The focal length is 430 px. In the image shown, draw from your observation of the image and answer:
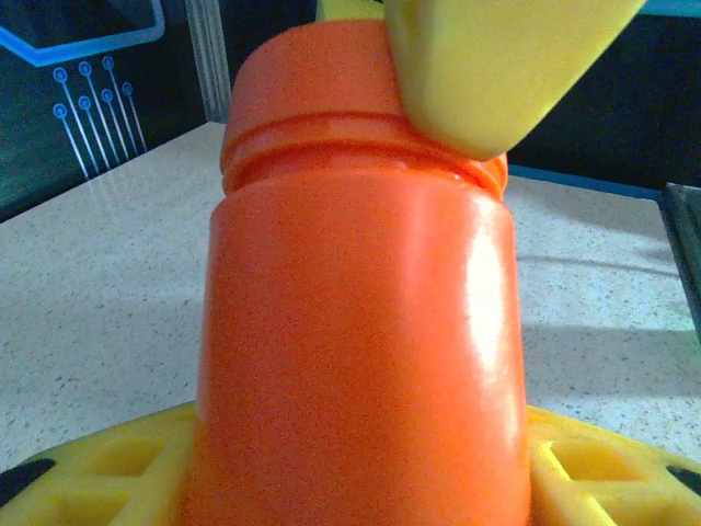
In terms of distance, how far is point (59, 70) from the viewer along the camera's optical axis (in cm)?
52.8

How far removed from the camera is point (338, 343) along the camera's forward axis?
5.0 cm

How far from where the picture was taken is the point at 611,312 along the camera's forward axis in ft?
1.223

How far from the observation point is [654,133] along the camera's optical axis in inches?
21.53

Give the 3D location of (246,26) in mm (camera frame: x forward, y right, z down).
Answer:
(689, -169, -383)

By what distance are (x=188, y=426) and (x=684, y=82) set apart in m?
0.660

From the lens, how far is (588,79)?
1.788ft

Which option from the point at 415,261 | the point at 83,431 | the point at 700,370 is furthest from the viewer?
the point at 700,370

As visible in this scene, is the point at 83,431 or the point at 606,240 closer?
the point at 83,431

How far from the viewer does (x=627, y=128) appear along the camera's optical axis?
0.557m

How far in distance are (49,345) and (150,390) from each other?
0.106 meters

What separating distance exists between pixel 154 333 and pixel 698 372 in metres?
0.429

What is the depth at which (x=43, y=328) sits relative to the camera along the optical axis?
1.163 ft

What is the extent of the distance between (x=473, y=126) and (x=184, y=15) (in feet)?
2.571

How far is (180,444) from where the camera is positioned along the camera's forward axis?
66 millimetres

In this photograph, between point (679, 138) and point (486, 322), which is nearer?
point (486, 322)

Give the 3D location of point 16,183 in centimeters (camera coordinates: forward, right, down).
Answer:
(51.3, -40.5, -9.6)

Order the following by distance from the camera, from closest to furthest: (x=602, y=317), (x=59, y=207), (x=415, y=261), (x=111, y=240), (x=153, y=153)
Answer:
(x=415, y=261), (x=602, y=317), (x=111, y=240), (x=59, y=207), (x=153, y=153)

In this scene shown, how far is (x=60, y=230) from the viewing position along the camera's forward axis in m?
0.474

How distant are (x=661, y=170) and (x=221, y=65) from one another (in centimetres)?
69.5

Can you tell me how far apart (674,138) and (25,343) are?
0.743m

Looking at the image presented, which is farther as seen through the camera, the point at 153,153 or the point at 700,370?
the point at 153,153

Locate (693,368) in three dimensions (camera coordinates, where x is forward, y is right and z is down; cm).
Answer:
(32.4, 26.4, 8.2)
